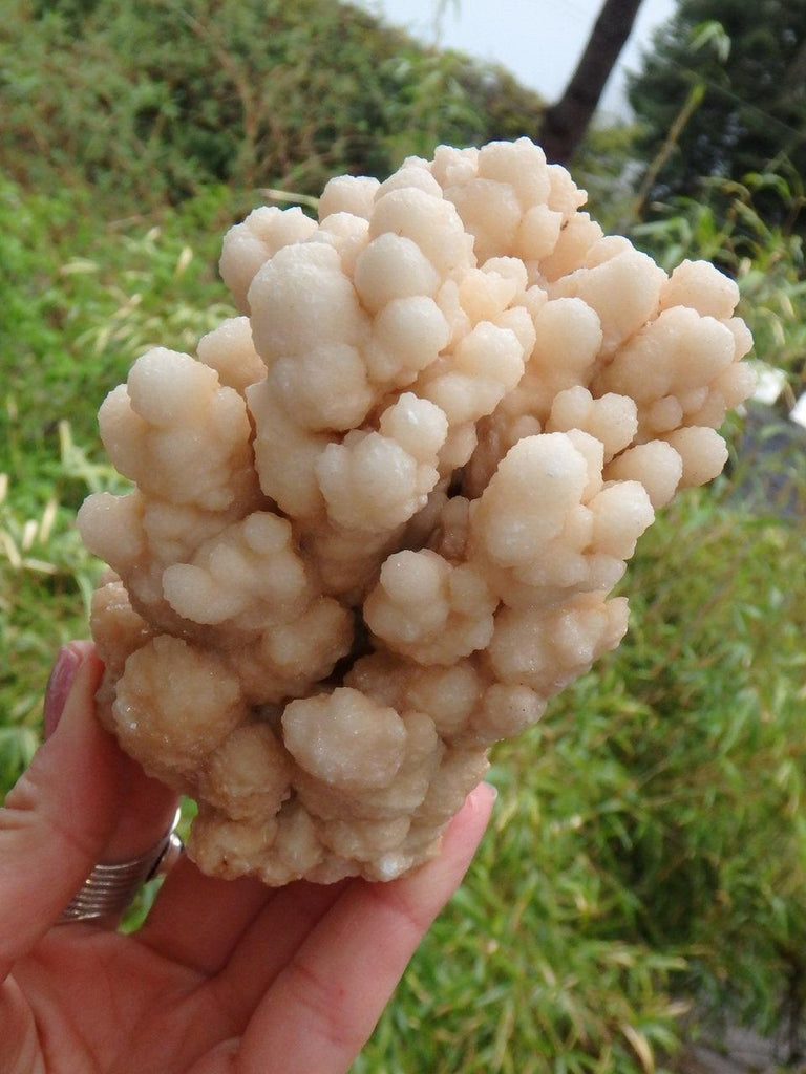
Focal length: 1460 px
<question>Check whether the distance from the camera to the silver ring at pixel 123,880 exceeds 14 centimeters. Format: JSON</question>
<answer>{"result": true}</answer>
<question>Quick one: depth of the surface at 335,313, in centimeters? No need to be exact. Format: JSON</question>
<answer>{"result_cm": 16}</answer>
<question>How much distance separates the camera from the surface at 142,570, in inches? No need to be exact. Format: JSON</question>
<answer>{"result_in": 7}</answer>
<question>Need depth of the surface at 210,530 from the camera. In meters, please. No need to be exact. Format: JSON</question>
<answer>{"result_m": 0.17}</answer>
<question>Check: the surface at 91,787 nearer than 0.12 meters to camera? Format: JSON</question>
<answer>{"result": false}</answer>
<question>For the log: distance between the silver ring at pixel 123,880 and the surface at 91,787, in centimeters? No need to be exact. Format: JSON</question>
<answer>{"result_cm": 4}</answer>
